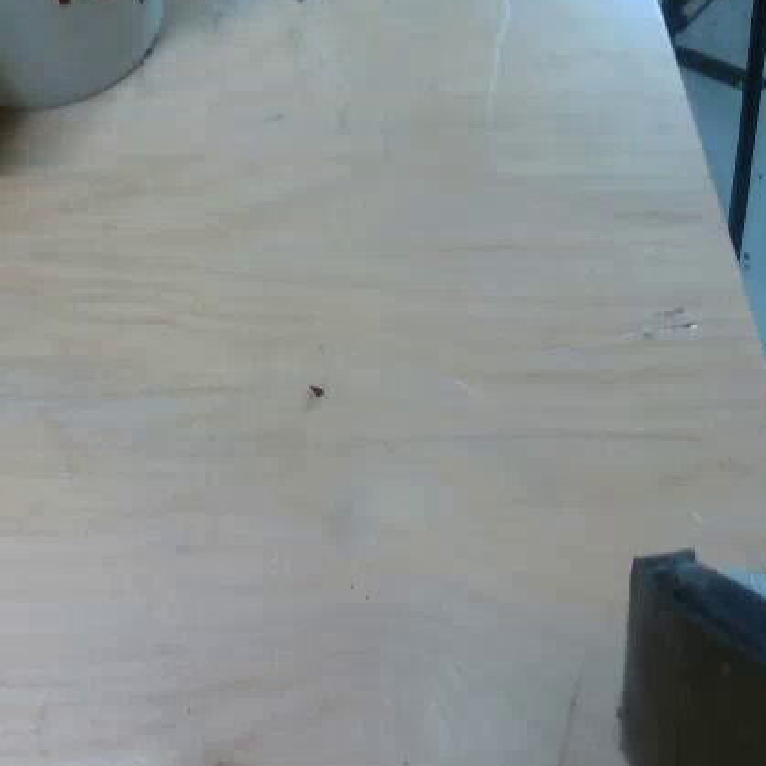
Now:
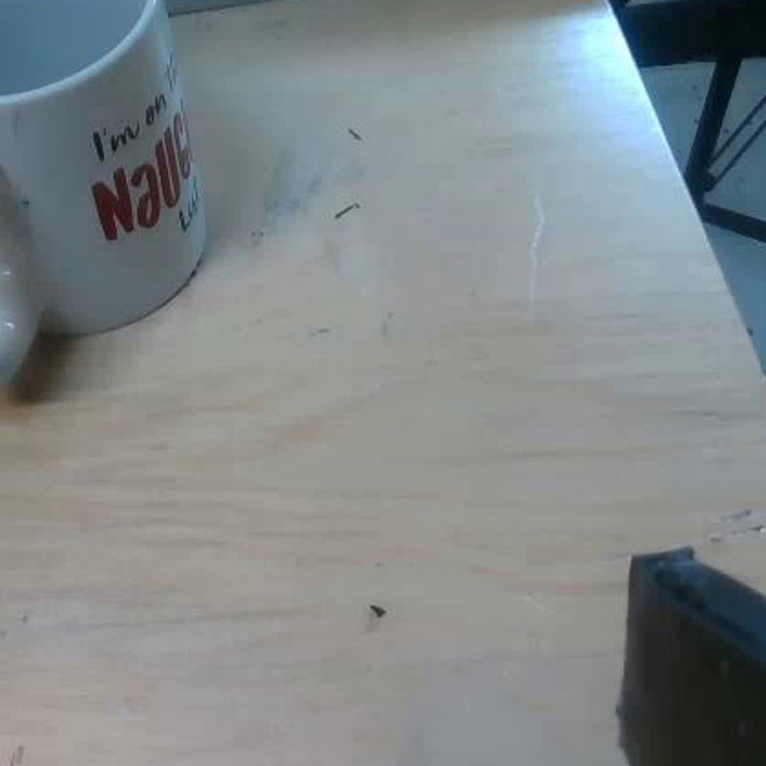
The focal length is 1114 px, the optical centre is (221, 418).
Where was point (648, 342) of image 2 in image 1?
[601, 142]
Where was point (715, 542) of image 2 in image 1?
[646, 337]
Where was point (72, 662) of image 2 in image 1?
[15, 429]
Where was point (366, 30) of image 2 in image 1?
out of view
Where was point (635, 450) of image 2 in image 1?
[578, 247]
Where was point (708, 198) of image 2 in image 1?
[680, 39]
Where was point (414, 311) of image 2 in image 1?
[372, 101]
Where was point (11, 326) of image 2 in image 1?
out of view
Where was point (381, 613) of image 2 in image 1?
[319, 393]
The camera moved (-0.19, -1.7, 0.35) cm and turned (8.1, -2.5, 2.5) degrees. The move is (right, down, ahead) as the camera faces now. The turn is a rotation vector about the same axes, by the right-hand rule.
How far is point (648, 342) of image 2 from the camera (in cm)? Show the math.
In image 1: (601, 142)
Lens distortion: small
Corrected for the turn = (601, 142) rotated by (-8.1, 2.5, -2.5) degrees = (637, 285)
Disparity in y = 285 - 342 = -57 px
Pixels from centre = 285 - 418 = -133 px
Depth = (focal length * move down - pixels from centre * move ahead) / disparity = (1114 * (-1.7) - (-133) * 0.35) / (-57) = (-1893.8 - (-46.55)) / (-57) = -1847.25 / (-57) = 32.4 cm
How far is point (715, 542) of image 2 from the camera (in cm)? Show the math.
In image 1: (646, 337)
Lens distortion: small
Corrected for the turn = (646, 337) rotated by (-8.1, 2.5, -2.5) degrees = (701, 475)
Disparity in y = 475 - 542 = -67 px
Pixels from centre = 475 - 418 = 57 px
Depth = (focal length * move down - pixels from centre * move ahead) / disparity = (1114 * (-1.7) - 57 * 0.35) / (-67) = (-1893.8 - 19.95) / (-67) = -1913.75 / (-67) = 28.6 cm
